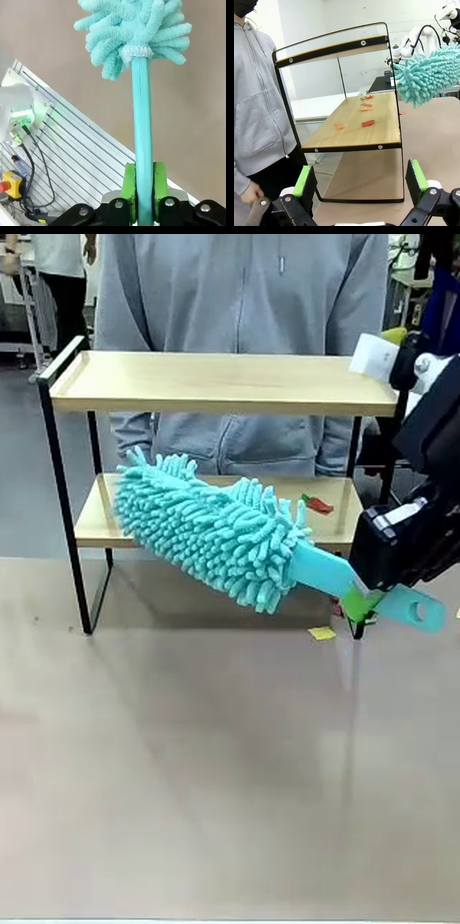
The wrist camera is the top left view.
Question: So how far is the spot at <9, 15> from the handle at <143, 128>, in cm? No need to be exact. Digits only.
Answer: 64

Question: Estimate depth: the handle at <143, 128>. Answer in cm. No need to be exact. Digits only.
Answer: 12

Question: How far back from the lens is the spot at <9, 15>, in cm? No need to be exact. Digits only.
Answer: 59

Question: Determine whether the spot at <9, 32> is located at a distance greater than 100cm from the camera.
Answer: No.

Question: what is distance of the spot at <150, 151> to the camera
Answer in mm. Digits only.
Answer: 120

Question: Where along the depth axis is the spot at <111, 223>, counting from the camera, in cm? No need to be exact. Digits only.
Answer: 9

